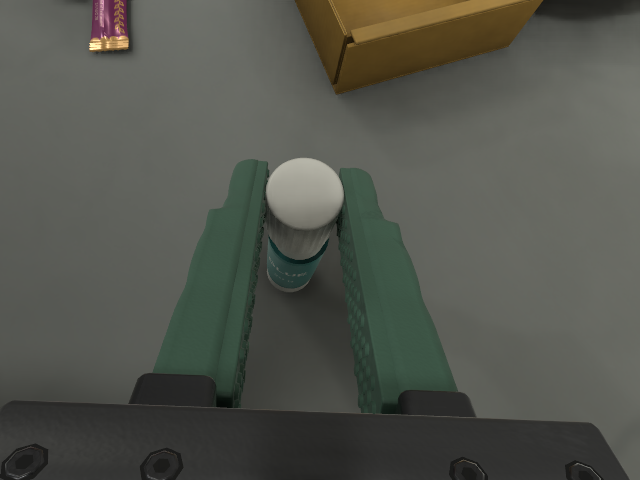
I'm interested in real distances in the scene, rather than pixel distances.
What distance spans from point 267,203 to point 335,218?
2.1 centimetres

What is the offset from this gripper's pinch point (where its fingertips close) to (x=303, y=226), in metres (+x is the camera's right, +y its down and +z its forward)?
(0.001, 0.016, -0.028)

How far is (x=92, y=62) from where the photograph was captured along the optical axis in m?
0.267

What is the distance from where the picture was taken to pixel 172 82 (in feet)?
0.884

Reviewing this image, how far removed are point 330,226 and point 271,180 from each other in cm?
2.3

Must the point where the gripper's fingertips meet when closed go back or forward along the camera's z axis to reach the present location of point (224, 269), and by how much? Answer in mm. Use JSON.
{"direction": "back", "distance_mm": 63}

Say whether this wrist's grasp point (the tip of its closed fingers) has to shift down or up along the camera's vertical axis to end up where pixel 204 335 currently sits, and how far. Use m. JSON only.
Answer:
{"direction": "down", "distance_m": 0.037}

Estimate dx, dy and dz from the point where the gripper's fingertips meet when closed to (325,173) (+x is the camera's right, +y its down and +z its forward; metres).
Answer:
(0.008, -0.001, -0.023)

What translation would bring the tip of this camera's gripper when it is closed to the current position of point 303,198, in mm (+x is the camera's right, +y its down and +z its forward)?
(1, 7, -26)

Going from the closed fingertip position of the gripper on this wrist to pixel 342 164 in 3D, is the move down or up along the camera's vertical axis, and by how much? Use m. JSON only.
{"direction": "up", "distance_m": 0.024}

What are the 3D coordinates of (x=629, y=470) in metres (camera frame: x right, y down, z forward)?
(0.159, 0.118, 0.239)

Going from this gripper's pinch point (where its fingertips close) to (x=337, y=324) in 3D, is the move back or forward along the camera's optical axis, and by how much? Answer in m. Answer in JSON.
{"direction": "forward", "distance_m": 0.075}

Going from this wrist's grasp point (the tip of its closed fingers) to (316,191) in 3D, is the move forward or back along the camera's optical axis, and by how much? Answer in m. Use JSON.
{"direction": "back", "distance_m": 0.024}

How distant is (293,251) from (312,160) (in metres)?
0.036

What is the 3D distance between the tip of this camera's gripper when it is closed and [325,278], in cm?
9.1

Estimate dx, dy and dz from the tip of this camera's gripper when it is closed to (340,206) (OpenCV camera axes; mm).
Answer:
(13, 9, -25)

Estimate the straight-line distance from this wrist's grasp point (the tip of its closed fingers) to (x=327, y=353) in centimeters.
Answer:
10.5

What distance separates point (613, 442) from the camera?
0.242 m

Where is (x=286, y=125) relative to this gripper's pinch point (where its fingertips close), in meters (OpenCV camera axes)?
(-0.013, -0.047, 0.103)

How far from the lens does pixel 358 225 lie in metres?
0.129
